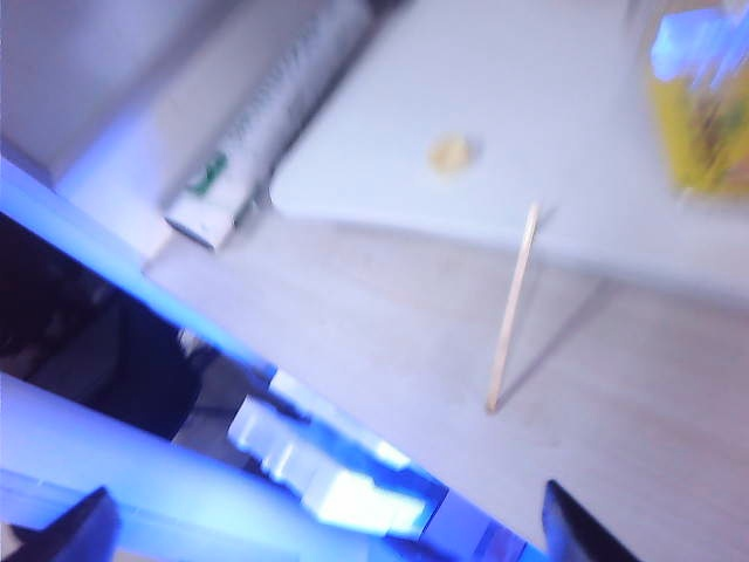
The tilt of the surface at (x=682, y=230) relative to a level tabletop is 1 degree.
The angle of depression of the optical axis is 42 degrees.
